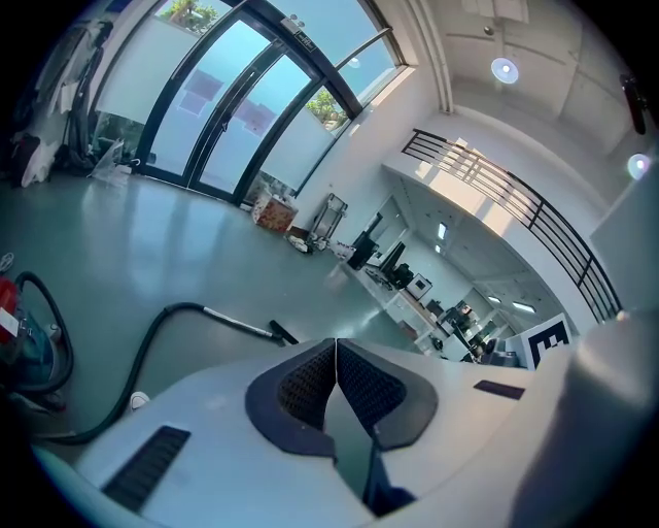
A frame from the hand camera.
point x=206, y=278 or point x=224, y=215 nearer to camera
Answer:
point x=206, y=278
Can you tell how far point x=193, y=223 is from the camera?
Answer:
126 cm
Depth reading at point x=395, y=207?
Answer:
536 cm
